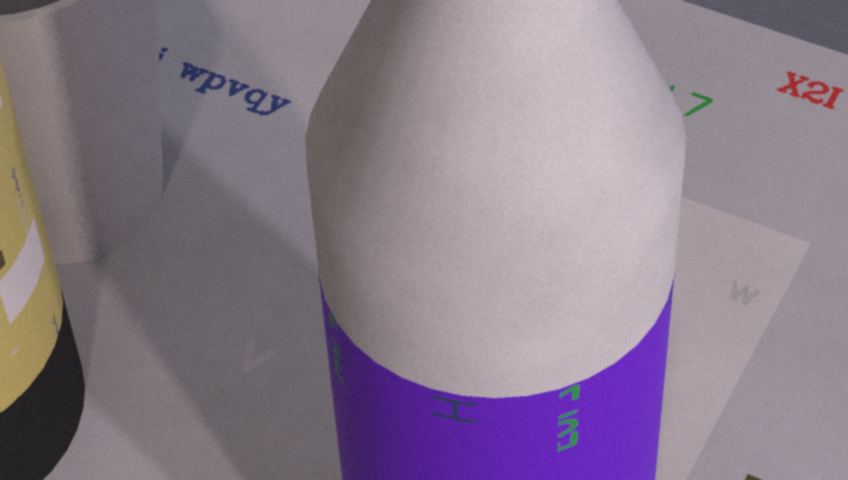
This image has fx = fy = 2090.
The depth offset of pixel column 19, row 48 relative to pixel column 509, row 307 is six inches.
Seen from the camera, of pixel column 43, row 301 and pixel column 521, row 56 the further one is pixel column 43, row 301.
The depth at pixel column 319, row 328 is twenty-five inches.
Looking through the camera, pixel column 13, row 463 is about twenty-three inches away.
As the crow flies, pixel column 13, row 463 to pixel column 43, row 301 is two inches.
The camera sees pixel column 507, row 50 at a depth of fifteen inches.
